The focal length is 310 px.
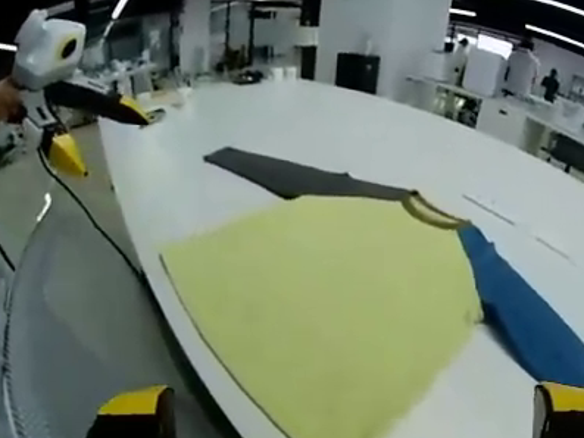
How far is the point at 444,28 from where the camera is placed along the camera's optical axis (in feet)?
8.98

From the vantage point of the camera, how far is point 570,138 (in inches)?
82.25

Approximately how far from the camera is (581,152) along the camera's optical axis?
2.03m

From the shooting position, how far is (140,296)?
1.252 feet

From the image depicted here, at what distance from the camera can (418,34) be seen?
2.62m

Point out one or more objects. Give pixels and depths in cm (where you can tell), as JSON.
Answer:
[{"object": "grey sleeve", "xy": [302, 177], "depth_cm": 61.7}, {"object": "blue sleeve", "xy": [545, 334], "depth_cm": 27.0}, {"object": "cable", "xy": [94, 224]}]

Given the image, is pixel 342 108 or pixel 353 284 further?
pixel 342 108

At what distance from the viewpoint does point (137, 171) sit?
691 millimetres

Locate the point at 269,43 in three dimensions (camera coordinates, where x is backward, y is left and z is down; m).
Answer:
(-5.970, 0.642, -3.785)

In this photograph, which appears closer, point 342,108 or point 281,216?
point 281,216

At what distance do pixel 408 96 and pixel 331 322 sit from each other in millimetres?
3202

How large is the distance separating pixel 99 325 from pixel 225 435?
22.3 cm

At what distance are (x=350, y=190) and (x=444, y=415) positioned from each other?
1.392 feet

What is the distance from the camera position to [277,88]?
149.3cm

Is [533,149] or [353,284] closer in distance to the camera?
[353,284]

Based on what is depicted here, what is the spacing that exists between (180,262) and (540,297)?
0.51m

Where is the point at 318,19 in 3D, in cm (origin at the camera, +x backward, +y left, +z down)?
(-308.0, -18.1, -232.1)

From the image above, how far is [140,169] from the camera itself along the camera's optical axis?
0.70 m
